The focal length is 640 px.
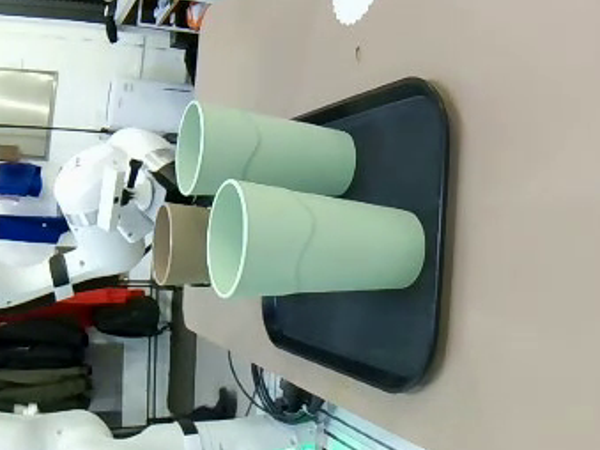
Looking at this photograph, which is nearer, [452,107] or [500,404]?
[500,404]

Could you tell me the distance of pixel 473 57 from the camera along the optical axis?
47.4cm

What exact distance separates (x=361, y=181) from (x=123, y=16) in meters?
3.15

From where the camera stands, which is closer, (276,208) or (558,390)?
(558,390)

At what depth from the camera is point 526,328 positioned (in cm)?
40.3

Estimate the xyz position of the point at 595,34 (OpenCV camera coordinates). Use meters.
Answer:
(0.184, -0.125, 0.365)

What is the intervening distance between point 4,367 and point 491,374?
401.4cm

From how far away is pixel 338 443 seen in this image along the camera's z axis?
0.89 m

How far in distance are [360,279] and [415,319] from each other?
6.3cm

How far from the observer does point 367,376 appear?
1.816 ft

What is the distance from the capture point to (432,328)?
0.48 metres

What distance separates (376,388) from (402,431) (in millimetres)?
52

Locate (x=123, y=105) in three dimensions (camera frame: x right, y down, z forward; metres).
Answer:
(-1.160, -0.806, 4.080)

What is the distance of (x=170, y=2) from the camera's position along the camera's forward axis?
3236 mm

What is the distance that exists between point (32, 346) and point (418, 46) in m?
3.91

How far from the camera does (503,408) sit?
0.41m

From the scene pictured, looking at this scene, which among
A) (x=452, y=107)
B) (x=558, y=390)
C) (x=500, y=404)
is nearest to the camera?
(x=558, y=390)

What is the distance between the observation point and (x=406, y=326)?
525 millimetres

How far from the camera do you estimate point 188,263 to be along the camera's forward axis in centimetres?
64.6

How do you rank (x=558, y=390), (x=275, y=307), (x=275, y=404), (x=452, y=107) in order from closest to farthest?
(x=558, y=390)
(x=452, y=107)
(x=275, y=307)
(x=275, y=404)

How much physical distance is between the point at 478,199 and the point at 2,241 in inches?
158.70

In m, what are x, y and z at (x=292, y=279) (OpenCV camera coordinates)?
(-0.005, 0.039, 0.463)

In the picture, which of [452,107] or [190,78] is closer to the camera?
[452,107]
